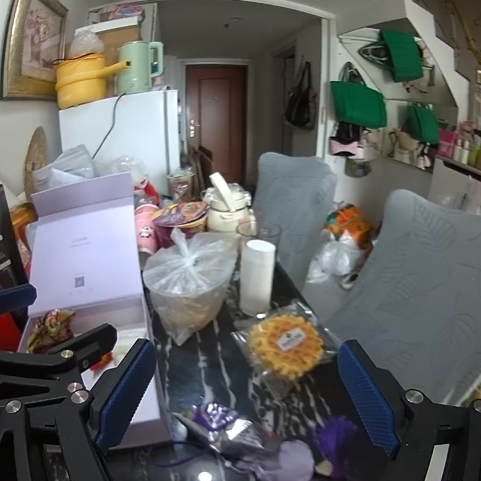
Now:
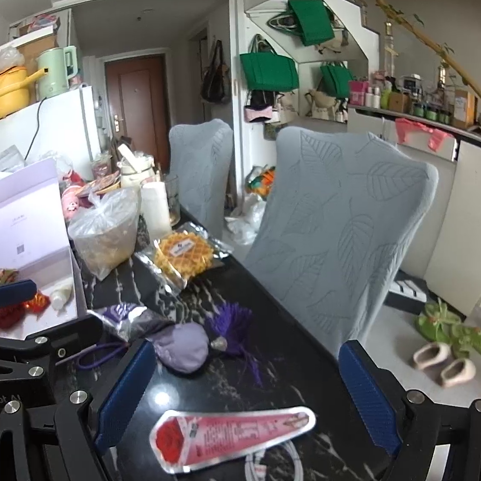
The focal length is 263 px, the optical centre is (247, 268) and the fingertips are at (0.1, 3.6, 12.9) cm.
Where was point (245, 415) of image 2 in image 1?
out of view
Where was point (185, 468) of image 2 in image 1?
out of view
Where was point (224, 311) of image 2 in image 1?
[329, 425]
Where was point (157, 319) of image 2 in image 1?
[263, 441]
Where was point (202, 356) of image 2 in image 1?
out of view
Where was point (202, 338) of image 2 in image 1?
[309, 463]
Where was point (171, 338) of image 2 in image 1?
[277, 464]
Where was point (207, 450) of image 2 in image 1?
out of view
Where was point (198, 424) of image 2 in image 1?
out of view
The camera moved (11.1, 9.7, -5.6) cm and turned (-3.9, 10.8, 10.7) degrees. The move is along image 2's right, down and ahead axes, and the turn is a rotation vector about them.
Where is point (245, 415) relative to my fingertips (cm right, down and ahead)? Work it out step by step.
Same point in image 1: out of view, so can't triangulate
Depth ≈ 23.2 cm
Right of the camera ≈ -0.2 cm
Down from the camera ≈ 14.6 cm
From the fingertips = (right, down, depth) - fingertips = (-0.2, 14.6, 23.2) - (0.1, 3.6, 12.9) = (-0.3, 11.0, 10.3) cm
Would closing now pinch that exact spot? no
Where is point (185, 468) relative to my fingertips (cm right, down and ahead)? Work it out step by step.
Same point in image 1: out of view, so can't triangulate
Depth ≈ 18.3 cm
Right of the camera ≈ -5.6 cm
Down from the camera ≈ 18.1 cm
From the fingertips = (right, down, depth) - fingertips = (-5.6, 18.1, 18.3) - (0.1, 3.6, 12.9) = (-5.7, 14.5, 5.4) cm
Would closing now pinch that exact spot? no
